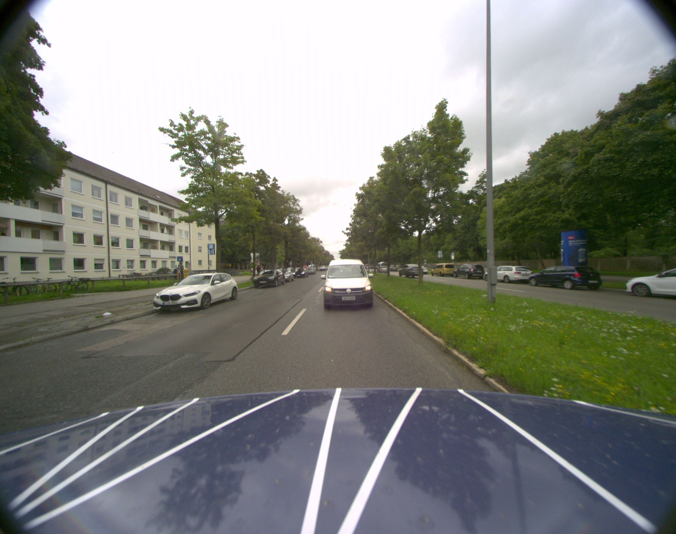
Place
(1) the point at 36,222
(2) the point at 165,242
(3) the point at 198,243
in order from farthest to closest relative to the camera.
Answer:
(3) the point at 198,243
(2) the point at 165,242
(1) the point at 36,222

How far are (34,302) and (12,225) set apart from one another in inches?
744

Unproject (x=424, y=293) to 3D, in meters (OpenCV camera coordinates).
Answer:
(3.88, 1.07, 10.80)

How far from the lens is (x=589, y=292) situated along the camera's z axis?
13589mm

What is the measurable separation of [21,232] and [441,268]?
45.3 metres

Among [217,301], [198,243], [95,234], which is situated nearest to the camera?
[217,301]

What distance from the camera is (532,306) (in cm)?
749

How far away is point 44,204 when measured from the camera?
80.1 feet

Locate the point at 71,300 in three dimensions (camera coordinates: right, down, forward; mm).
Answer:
(-13509, 1555, 11960)

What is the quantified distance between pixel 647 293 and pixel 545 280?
5.07 meters

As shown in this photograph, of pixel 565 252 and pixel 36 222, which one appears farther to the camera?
pixel 36 222

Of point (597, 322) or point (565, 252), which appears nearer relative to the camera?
point (597, 322)

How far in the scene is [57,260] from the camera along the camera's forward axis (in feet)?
83.1

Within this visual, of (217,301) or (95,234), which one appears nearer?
(217,301)

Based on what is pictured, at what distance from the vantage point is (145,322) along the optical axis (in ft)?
26.4

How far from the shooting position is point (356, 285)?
8.43 meters

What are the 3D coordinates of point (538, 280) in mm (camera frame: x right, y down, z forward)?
(13703, 730, 16356)

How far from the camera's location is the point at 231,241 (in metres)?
63.5

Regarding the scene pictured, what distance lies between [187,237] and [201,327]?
48.1 meters

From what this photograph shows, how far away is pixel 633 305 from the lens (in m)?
9.06

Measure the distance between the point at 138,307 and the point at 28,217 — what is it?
23.8 m

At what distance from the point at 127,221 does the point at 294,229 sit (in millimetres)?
24421

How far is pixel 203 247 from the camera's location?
51946mm
